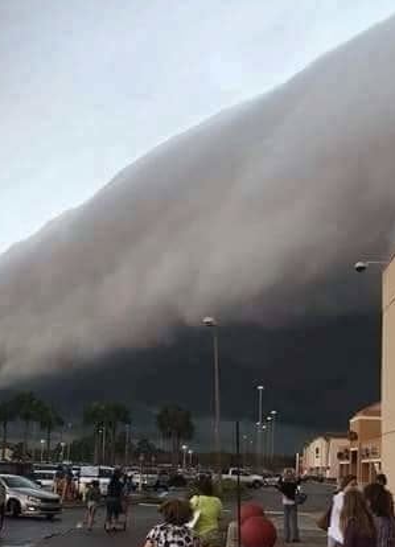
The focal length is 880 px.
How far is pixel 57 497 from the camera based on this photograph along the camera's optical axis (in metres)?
31.8

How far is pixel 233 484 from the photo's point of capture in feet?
234

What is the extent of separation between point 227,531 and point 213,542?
1360 centimetres

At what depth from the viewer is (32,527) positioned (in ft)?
88.3

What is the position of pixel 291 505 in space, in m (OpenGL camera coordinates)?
(2.34, -5.78, -21.50)

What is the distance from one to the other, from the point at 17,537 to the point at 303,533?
27.5 ft

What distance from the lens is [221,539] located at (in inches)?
682

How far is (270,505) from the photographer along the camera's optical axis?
156 ft

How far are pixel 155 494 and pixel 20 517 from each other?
25188 millimetres

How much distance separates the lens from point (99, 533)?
25.2 metres

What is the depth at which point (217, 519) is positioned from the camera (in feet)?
36.8

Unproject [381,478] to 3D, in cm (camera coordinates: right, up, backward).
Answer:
(216, -242, -1015)

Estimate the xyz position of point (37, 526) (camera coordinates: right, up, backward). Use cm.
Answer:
(-513, -811, -2775)

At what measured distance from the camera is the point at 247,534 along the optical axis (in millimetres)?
8777

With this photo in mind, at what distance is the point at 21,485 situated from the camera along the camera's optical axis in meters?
33.2
